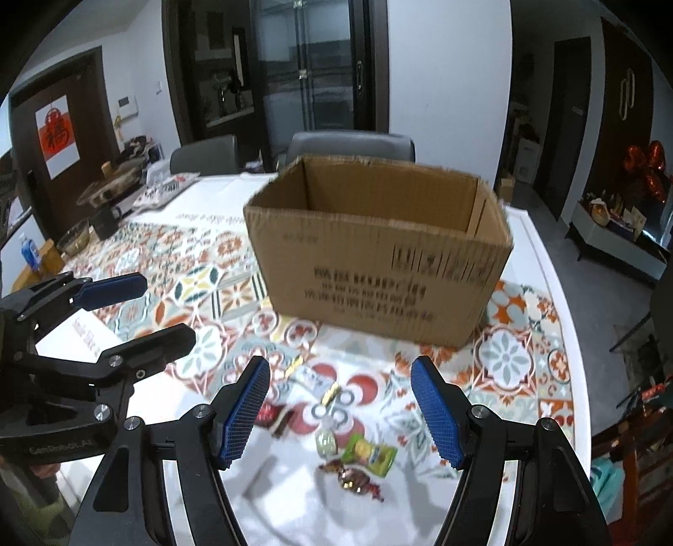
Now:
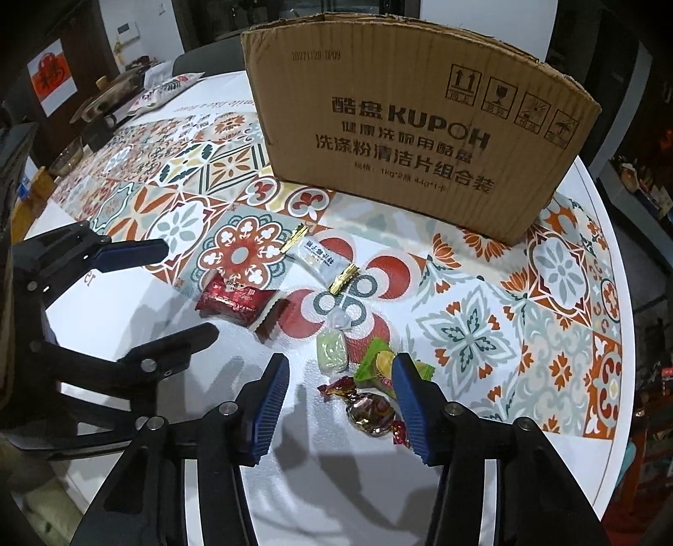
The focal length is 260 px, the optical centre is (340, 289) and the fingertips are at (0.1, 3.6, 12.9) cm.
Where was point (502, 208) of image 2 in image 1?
[445, 328]
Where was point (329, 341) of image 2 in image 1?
[323, 436]
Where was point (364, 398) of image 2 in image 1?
[349, 470]
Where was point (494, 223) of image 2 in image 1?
[442, 336]
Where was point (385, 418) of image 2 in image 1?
[363, 482]
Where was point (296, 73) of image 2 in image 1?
[286, 249]
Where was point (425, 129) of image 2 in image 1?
[380, 287]
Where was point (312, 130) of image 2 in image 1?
[301, 286]
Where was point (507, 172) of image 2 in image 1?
[443, 308]
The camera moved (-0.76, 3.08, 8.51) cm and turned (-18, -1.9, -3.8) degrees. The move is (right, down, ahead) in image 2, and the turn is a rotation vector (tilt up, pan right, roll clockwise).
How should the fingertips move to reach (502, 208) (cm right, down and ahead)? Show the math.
Same point in image 1: (445, 328)
Lens distortion: too large to triangulate
Depth by eye ~ 16.1 cm
Right of the camera ~ 12.2 cm
Down from the camera ~ -6.1 cm
Offset = (right, down, depth) - fingertips = (12.2, -6.1, 16.1) - (0.1, 3.6, 12.9) = (12.1, -9.7, 3.2) cm
Between the fingers? no
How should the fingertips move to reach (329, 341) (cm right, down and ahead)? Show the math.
Same point in image 1: (323, 436)
Lens distortion: too large to triangulate
Depth by eye ~ 15.7 cm
Right of the camera = (x - centre x) * depth / focal length = (329 - 340) * 15.7 / 260 = -0.7 cm
Down from the camera = (y - centre y) * depth / focal length = (341 - 289) * 15.7 / 260 = 3.1 cm
Offset = (right, down, depth) - fingertips = (-0.7, 3.1, 15.7) - (0.1, 3.6, 12.9) = (-0.8, -0.5, 2.8) cm
Between the fingers? no
